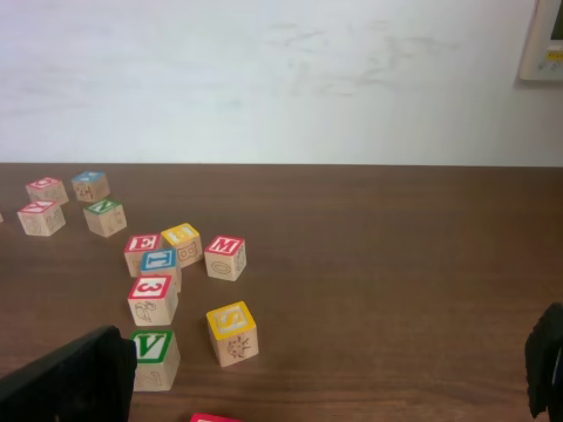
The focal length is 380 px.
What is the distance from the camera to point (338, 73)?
1.812ft

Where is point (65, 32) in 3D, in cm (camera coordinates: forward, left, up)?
(54.6, 29.8, 24.8)

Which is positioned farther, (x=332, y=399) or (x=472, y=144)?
(x=472, y=144)

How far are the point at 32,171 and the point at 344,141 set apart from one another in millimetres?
493

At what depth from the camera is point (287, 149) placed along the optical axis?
0.617 metres

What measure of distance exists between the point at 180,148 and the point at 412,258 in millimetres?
407

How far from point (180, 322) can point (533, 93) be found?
0.587 m

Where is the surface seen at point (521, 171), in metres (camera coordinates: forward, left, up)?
(0.595, -0.395, 0.065)

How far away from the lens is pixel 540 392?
3.26 inches

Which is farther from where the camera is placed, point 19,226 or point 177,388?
point 19,226

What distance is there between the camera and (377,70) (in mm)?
547

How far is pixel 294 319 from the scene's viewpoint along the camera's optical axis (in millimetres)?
332

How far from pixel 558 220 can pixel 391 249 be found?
0.782 feet

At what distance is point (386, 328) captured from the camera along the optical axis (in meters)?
0.318

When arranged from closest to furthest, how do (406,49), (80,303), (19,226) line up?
(80,303) → (19,226) → (406,49)

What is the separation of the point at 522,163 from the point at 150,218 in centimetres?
58.8

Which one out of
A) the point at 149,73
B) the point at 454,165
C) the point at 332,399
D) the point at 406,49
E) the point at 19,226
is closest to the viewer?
the point at 332,399

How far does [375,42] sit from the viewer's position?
52.8 cm

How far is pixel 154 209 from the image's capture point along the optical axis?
509mm

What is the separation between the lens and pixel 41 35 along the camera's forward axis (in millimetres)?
549

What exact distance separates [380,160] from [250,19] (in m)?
0.289

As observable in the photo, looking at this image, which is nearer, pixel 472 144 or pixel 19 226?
pixel 19 226

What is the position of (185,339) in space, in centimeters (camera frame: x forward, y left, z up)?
(31.7, 7.7, -10.5)
